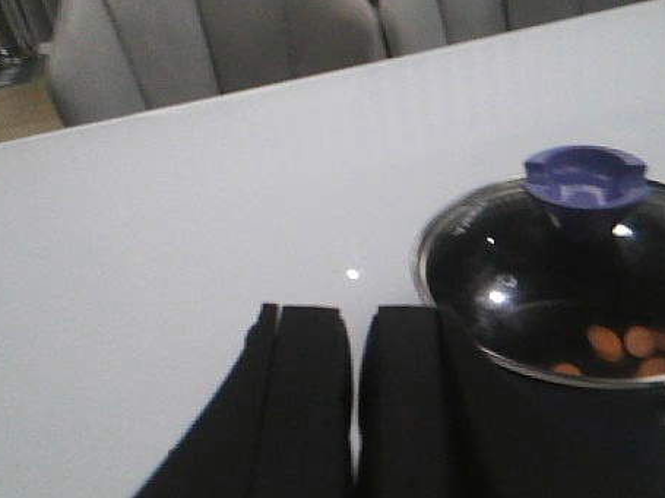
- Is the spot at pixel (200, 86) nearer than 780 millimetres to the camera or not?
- no
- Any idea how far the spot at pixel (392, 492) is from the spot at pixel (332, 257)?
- approx. 474 millimetres
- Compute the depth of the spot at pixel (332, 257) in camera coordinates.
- approx. 555 millimetres
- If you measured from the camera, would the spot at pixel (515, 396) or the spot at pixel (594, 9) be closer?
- the spot at pixel (515, 396)
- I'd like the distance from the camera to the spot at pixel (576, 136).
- approx. 660 millimetres
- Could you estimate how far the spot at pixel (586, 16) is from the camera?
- approx. 920 millimetres
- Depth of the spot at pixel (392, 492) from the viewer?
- approx. 82 millimetres
